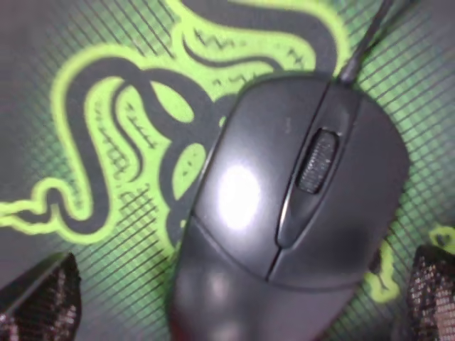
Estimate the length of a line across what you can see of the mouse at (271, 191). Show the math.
Actual size ≈ 5.8 cm
Edges: (202, 170), (387, 227)
Apparent size = sqrt((387 - 202)^2 + (227 - 170)^2) = 194 px
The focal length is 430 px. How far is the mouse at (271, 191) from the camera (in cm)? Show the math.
Depth = focal length * actual size / apparent size = 430 * 5.8 / 194 = 12.9 cm
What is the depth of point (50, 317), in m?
0.10
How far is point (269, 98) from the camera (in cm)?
12.3
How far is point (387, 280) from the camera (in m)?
0.16
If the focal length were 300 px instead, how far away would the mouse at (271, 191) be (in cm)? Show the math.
Depth = focal length * actual size / apparent size = 300 * 5.8 / 194 = 9.0 cm
